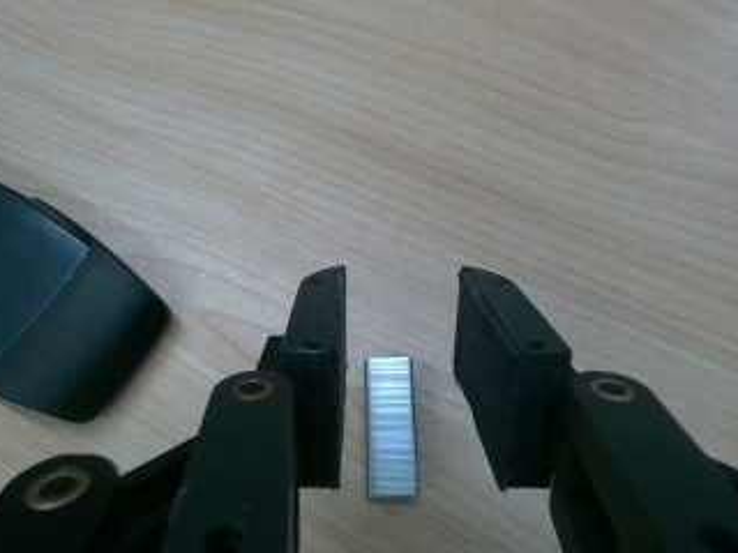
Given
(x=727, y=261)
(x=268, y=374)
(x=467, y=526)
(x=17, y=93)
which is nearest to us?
(x=268, y=374)

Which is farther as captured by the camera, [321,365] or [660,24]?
[660,24]

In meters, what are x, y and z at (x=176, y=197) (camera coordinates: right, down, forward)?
(-0.064, -0.026, 0.165)

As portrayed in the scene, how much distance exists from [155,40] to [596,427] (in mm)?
201

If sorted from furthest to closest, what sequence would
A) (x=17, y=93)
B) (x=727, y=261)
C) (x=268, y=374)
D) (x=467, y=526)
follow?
(x=17, y=93) > (x=727, y=261) > (x=467, y=526) > (x=268, y=374)

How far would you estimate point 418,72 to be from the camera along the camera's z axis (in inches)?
7.24

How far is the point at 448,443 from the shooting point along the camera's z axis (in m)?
0.136

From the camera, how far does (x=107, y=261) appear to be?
0.140m

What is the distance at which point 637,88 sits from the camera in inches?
7.13

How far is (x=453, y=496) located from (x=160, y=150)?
144 millimetres

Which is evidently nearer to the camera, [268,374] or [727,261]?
[268,374]

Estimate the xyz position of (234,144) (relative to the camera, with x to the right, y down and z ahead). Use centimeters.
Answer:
(-4.7, -4.6, 17.2)

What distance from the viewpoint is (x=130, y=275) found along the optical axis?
0.141m

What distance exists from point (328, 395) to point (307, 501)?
71 millimetres

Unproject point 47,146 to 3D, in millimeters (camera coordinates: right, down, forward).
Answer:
(-112, -45, 172)

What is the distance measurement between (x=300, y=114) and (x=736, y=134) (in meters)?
0.152

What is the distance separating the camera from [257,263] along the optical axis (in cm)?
15.6

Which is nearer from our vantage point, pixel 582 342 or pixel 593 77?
pixel 582 342

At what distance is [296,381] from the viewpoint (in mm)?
74

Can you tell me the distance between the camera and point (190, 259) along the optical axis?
0.513 ft

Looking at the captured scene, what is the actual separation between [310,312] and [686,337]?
0.121 metres

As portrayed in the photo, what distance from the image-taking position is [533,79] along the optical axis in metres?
0.183

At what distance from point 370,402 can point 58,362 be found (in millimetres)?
84
